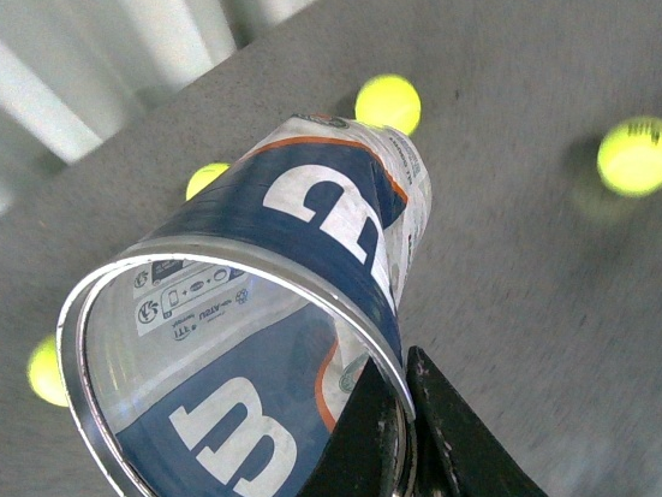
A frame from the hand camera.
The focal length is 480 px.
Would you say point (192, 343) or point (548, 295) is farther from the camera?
Point (548, 295).
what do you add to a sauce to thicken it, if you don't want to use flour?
Cornstarch mixed with cold water
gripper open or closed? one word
Closed
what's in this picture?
A wrist camera view of a gripper pinching the rim of an open, see-through tube, with several tennis balls lying on the grey surface below.
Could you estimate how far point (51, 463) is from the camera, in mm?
Approximately 425 mm.
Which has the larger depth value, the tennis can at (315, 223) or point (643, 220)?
Point (643, 220).
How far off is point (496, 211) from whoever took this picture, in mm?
Approximately 476 mm.
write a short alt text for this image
A clear plastic tube with a blue and white label is held by a black gripper above a grey surface with yellow-green balls on it.
